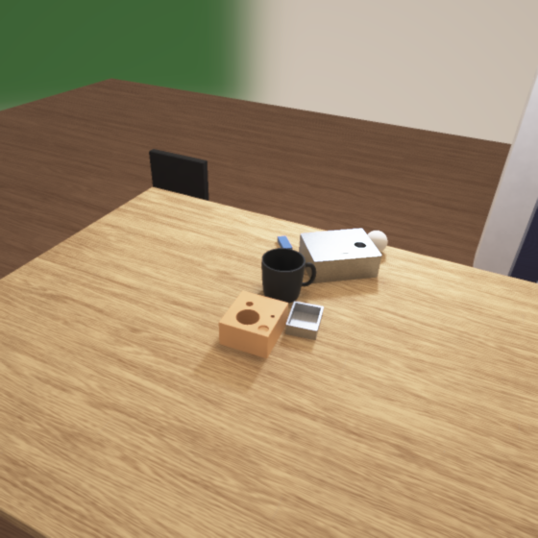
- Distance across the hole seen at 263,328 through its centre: 0.02 metres
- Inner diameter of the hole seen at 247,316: 0.05 metres
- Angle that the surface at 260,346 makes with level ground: 90°
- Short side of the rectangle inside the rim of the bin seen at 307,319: 0.06 metres
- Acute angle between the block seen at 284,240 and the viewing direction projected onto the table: 16°
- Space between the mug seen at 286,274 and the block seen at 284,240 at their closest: 0.12 metres
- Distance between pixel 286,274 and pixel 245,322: 0.13 metres
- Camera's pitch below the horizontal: 34°
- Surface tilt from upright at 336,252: 90°
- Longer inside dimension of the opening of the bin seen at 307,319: 0.07 metres
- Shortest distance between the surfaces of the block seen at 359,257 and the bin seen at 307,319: 0.11 metres
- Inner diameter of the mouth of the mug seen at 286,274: 0.09 metres
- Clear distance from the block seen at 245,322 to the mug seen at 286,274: 0.05 metres
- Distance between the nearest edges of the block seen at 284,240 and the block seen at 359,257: 0.02 metres
